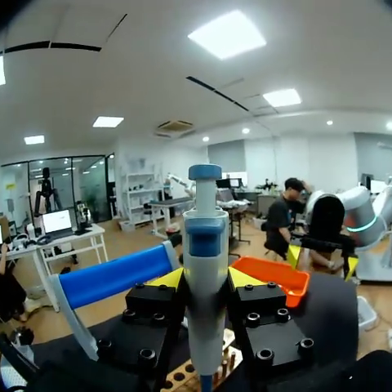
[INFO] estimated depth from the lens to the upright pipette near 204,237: 0.08 m
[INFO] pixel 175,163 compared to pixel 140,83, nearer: pixel 140,83
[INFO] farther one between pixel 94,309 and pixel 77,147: pixel 77,147
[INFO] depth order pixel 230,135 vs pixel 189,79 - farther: pixel 230,135
